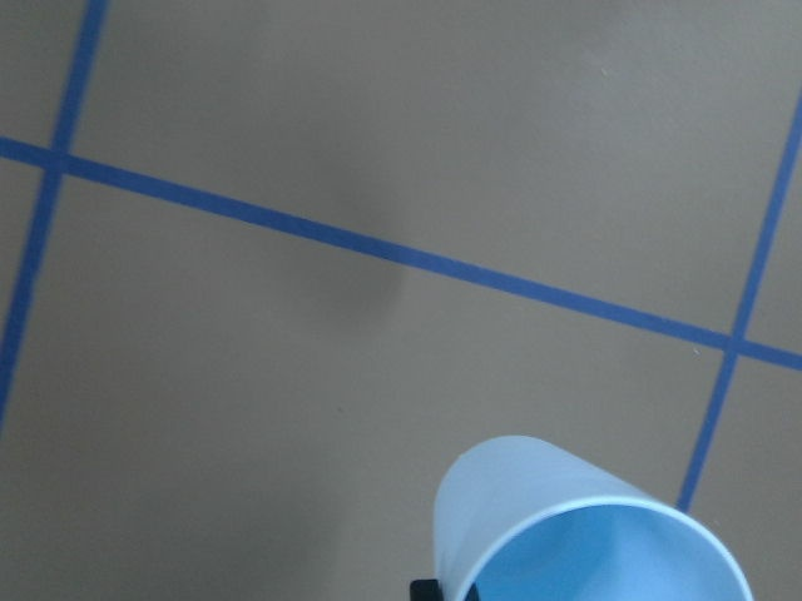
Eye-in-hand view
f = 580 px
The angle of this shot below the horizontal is 80°.
